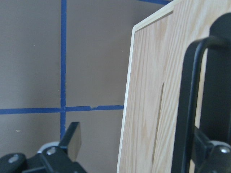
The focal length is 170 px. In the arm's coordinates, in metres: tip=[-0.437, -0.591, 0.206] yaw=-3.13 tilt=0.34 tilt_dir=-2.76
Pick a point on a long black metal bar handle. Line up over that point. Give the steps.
Long black metal bar handle: pixel (188, 107)
Where the gripper would land: (95, 97)
Error right in the picture ≈ 0.027 m
Error up in the picture ≈ 0.025 m (measured parallel to the ground, though from here the point appears below the landing spot)
Picture right, in the arm's axes = (cos(yaw), sin(yaw)) = (cos(-3.13), sin(-3.13)) = (-1.000, -0.012)
Picture up, in the arm's axes = (-sin(yaw), cos(yaw)) = (0.012, -1.000)
Move = error right × picture right + error up × picture up = 0.027 × (-1.000, -0.012) + 0.025 × (0.012, -1.000) = (-0.027, -0.025) m
Target = tip + move = (-0.437, -0.591) + (-0.027, -0.025) = (-0.464, -0.616) m
Length of the move = √((-0.027)² + (-0.025)²) = 0.037 m
Lined up before moving (within 0.02 m)? 0.037 ≥ 0.02, so no
